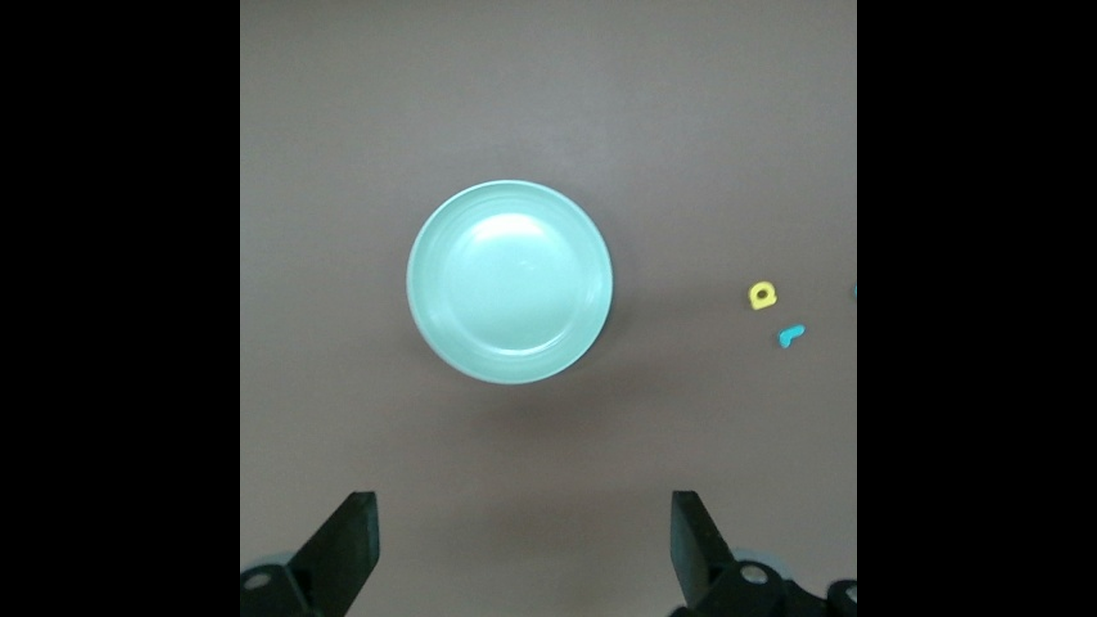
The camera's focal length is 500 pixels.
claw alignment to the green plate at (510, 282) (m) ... left by 0.038, up by 0.064
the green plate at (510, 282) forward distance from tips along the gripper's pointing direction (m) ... 0.344
